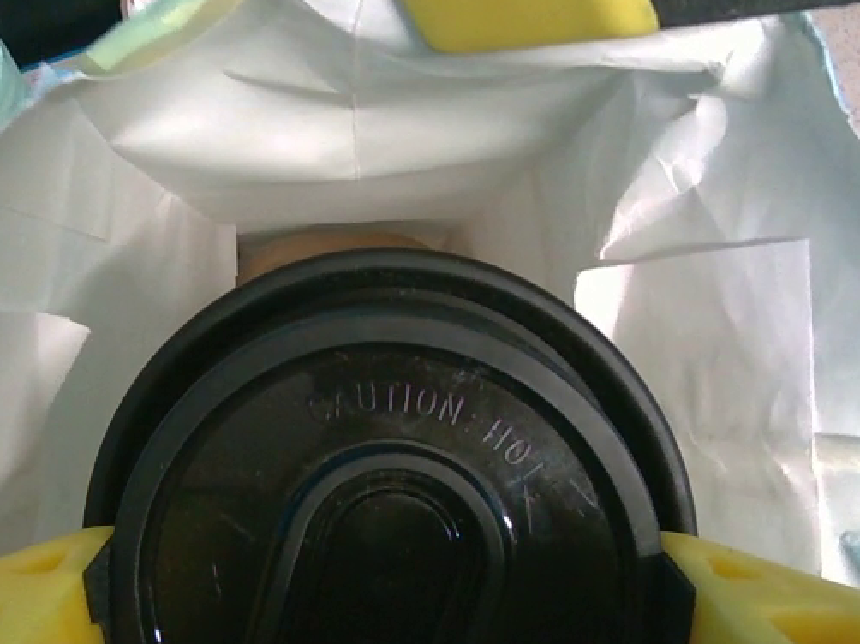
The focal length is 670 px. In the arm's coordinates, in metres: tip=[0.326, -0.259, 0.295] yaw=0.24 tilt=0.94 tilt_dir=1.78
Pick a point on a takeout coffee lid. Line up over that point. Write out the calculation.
Takeout coffee lid: at (391, 507)
Spot straight below the gripper: (382, 571)
Gap right in the image ≈ 0.000 m
Gap up in the image ≈ 0.006 m
Image right, in the arm's axes = (cos(yaw), sin(yaw)) = (cos(0.24), sin(0.24)) = (0.971, 0.238)
Image up, in the arm's axes = (-sin(yaw), cos(yaw)) = (-0.238, 0.971)
Move = gap right * image right + gap up * image up = 0.000 * (0.971, 0.238) + 0.006 * (-0.238, 0.971) = (-0.001, 0.006) m
Goal = tip + move = (0.326, -0.259) + (-0.001, 0.006) = (0.325, -0.253) m
Distance to move = sqrt((-0.001)^2 + 0.006^2) = 0.006 m
Lined up to begin with (within 0.02 m)? 0.006 < 0.02, so yes
